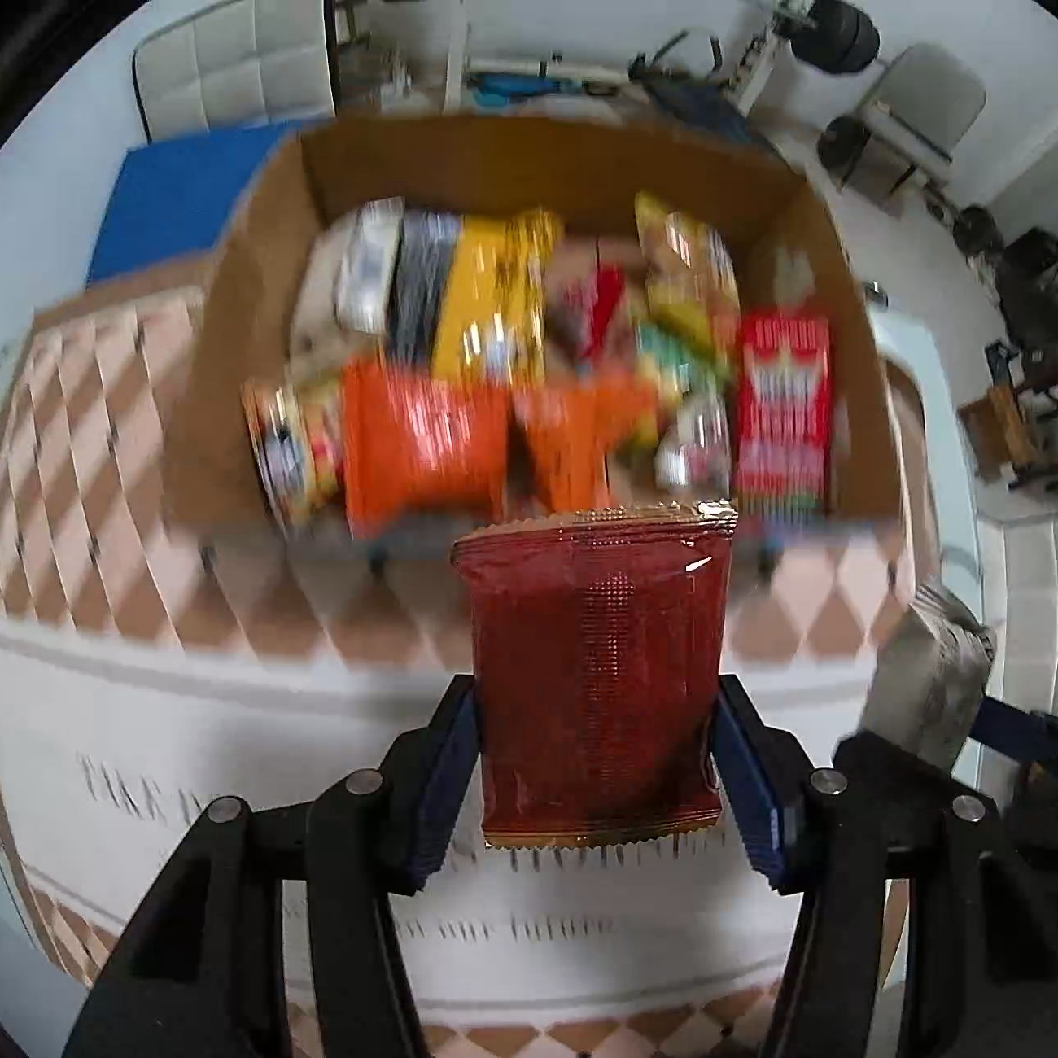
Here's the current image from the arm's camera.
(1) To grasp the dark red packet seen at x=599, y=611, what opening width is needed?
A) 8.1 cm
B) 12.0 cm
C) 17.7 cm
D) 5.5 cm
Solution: D
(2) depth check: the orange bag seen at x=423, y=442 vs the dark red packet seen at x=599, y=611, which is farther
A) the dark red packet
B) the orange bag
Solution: B
